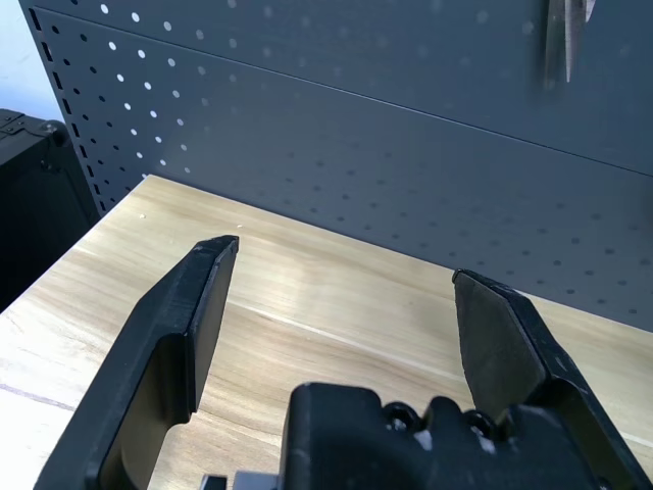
**Question:** Report the point-to-point distance between the spot at (564, 195) and the spot at (363, 332). Report lengths in cm. A rough figure will do.
**Answer:** 16

**Question:** Between the spot at (239, 74) and the spot at (641, 98), what's the distance, in cm? A rough figure will do.
**Answer:** 24

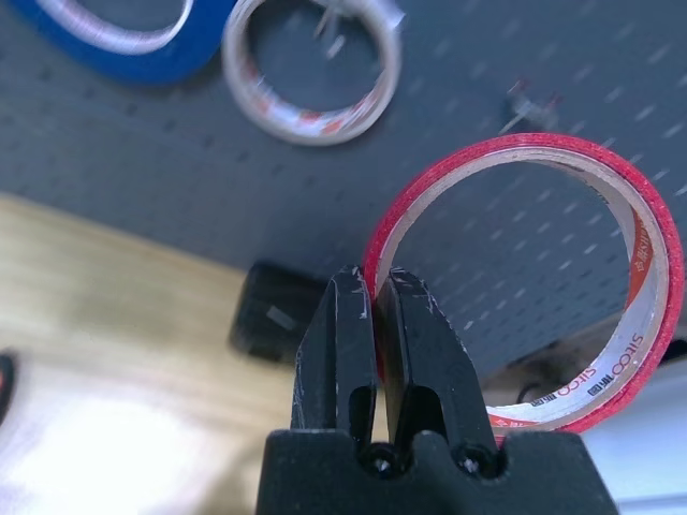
**Question:** Report the point-to-point distance between the spot at (230, 304) and the spot at (258, 53). Report lengths in cm. A rough figure will do.
**Answer:** 24

**Question:** Between the spot at (521, 127) and the spot at (436, 408), what's the distance, in cm? A rough figure will do.
**Answer:** 22

